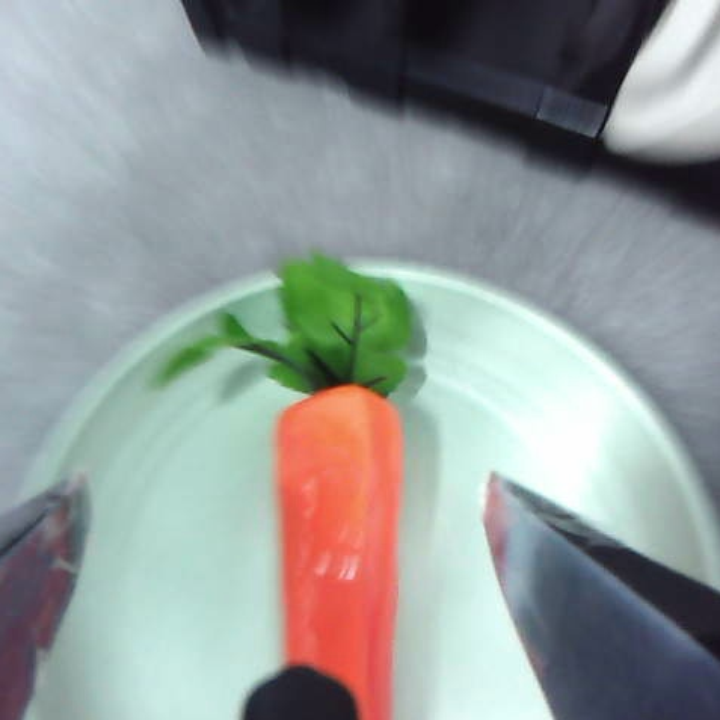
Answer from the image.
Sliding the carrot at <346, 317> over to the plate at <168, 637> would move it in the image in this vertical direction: down.
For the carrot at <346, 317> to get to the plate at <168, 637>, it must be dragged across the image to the left.
